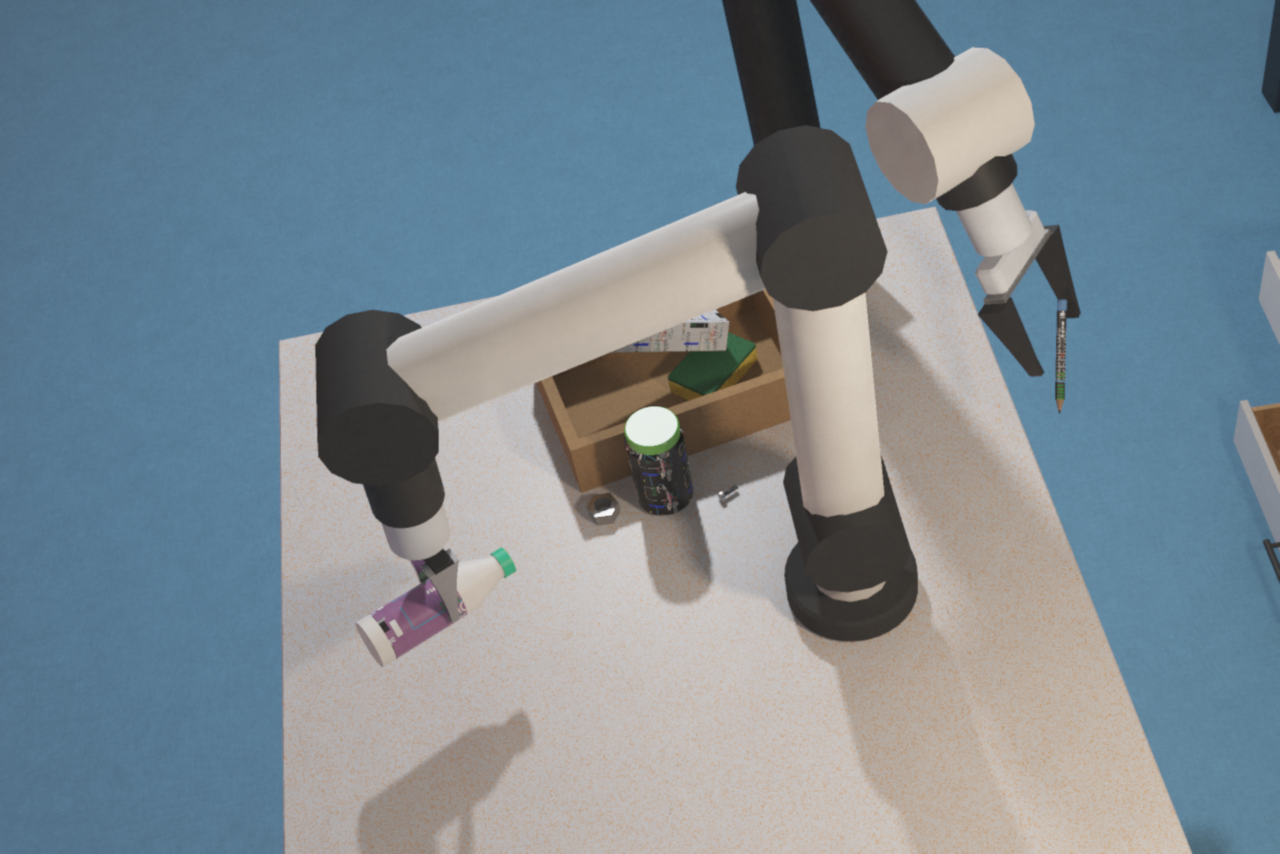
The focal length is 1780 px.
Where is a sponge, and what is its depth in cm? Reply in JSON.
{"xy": [712, 369], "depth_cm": 210.4}
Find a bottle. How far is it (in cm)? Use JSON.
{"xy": [429, 608], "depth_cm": 179.0}
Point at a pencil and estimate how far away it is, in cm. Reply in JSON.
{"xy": [1060, 353], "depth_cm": 181.1}
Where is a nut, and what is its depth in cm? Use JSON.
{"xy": [600, 503], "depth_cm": 202.2}
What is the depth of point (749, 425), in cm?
205.8
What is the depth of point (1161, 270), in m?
3.332
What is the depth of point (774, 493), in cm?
200.6
